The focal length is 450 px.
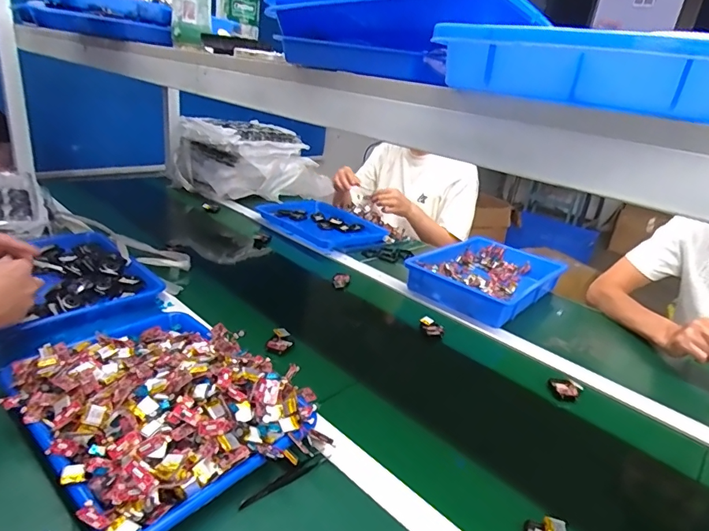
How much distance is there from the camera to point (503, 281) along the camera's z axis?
102.0 cm

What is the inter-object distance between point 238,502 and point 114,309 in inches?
16.87

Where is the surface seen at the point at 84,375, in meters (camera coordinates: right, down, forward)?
(-0.302, 0.123, 0.509)

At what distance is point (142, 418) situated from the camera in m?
0.462

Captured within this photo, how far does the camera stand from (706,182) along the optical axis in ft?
0.897

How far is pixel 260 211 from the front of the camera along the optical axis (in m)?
1.268

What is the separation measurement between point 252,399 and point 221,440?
0.062m

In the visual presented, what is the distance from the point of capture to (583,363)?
0.826 m

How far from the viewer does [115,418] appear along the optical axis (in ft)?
1.522

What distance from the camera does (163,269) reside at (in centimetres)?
90.8

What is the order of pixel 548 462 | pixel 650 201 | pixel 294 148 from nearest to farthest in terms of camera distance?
1. pixel 650 201
2. pixel 548 462
3. pixel 294 148

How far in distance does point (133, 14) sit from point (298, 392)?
624 mm

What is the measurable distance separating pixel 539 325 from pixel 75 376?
3.001ft

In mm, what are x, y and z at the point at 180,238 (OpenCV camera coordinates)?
(-541, -85, 1415)

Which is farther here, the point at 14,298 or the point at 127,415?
the point at 14,298

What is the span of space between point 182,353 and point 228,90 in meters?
0.372

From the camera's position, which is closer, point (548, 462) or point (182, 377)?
point (182, 377)

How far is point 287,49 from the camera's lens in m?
0.479

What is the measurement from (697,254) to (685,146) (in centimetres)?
84.9

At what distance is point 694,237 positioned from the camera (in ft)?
3.119

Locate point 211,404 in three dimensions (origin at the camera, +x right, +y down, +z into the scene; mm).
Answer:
(-153, 150, 488)

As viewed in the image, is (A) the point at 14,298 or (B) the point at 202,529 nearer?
(B) the point at 202,529

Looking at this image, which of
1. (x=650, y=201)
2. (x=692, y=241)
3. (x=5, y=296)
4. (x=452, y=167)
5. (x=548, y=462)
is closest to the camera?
(x=650, y=201)
